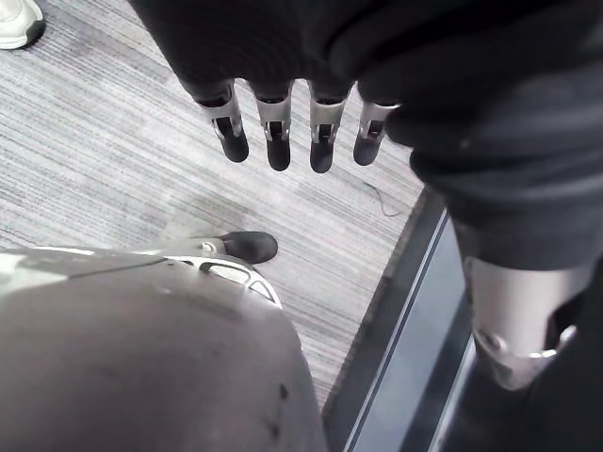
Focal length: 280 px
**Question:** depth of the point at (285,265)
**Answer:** approximately 57.6cm

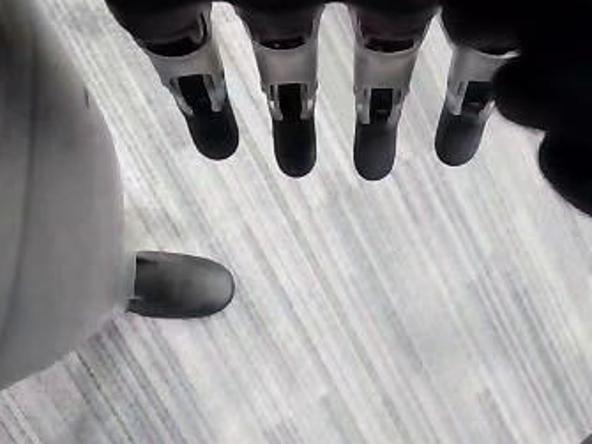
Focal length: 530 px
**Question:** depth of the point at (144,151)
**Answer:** approximately 58.3cm

